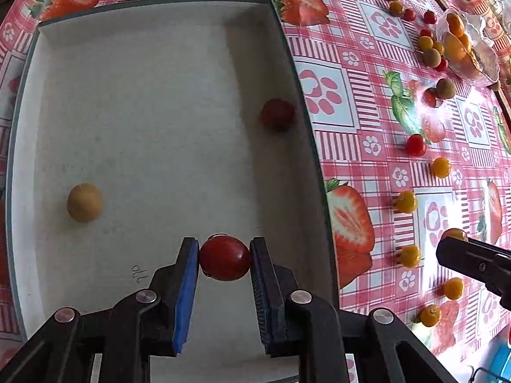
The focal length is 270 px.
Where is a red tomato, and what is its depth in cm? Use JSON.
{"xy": [225, 257], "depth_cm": 10.5}
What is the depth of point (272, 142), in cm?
20.0
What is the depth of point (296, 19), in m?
0.239
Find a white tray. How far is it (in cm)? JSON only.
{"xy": [142, 101], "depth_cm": 19.7}
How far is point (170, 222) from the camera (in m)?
0.178
